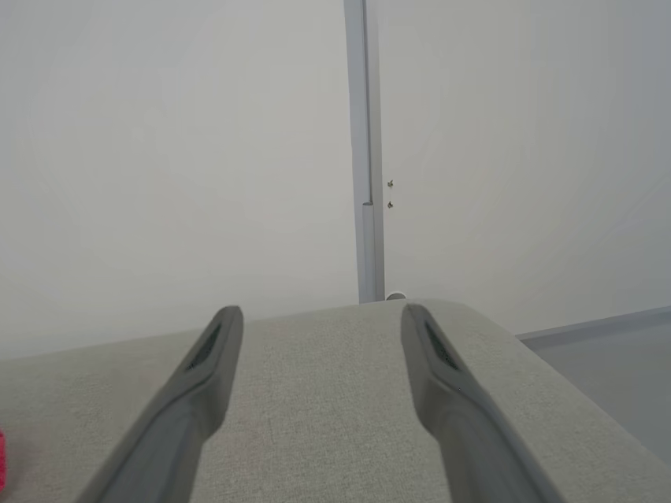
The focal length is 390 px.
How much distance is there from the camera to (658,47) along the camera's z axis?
0.750 meters

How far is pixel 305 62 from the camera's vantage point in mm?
571

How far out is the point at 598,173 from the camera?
0.807 metres

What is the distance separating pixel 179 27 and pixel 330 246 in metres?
0.396

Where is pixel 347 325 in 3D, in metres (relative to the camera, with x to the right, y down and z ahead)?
(0.014, 0.092, 0.483)

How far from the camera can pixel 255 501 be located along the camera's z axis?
261 millimetres

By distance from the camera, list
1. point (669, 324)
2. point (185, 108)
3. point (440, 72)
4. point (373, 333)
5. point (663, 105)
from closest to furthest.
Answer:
1. point (373, 333)
2. point (185, 108)
3. point (440, 72)
4. point (663, 105)
5. point (669, 324)

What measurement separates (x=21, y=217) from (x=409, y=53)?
0.648 meters

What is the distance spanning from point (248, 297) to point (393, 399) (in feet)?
1.226

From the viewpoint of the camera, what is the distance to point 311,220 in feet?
2.139

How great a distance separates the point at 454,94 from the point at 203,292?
21.53 inches

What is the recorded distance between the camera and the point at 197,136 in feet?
1.846

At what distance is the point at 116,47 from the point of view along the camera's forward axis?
50.0 centimetres

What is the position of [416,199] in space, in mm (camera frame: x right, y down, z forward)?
(148, -96, 729)

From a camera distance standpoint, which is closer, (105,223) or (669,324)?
(105,223)

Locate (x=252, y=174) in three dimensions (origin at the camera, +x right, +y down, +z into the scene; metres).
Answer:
(-0.131, -0.120, 0.602)

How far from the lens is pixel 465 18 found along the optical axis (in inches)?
25.37

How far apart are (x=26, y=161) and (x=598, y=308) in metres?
1.145

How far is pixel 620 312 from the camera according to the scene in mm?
944

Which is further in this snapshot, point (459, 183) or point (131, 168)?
point (459, 183)

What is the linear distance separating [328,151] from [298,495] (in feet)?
1.595

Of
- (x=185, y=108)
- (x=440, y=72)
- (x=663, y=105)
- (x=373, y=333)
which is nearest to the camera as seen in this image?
(x=373, y=333)

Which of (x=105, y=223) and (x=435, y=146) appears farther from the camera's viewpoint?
(x=435, y=146)
